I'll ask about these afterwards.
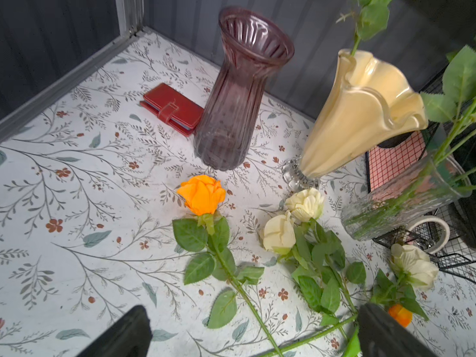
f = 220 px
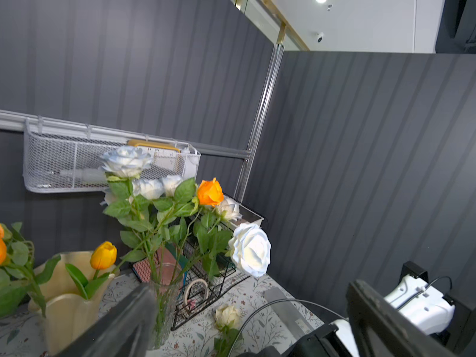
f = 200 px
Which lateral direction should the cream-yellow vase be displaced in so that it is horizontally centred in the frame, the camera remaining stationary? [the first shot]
Left.
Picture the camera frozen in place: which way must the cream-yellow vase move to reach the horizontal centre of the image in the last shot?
Right.
